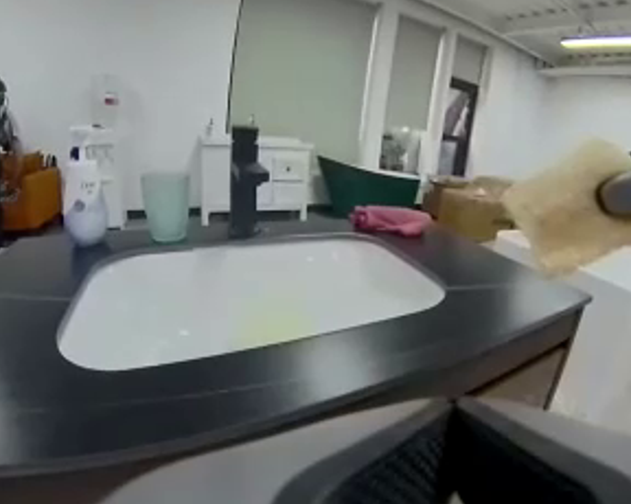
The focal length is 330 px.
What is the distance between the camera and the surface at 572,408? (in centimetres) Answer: The surface at 572,408 sits about 96.4 cm away.
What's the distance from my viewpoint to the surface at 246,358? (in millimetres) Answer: That's 295 mm.
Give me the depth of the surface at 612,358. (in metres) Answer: Around 0.811 m.
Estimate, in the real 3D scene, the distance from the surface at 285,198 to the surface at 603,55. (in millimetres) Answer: Around 4693 mm.
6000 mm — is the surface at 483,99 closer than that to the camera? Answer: Yes.
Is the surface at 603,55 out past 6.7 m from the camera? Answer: No.
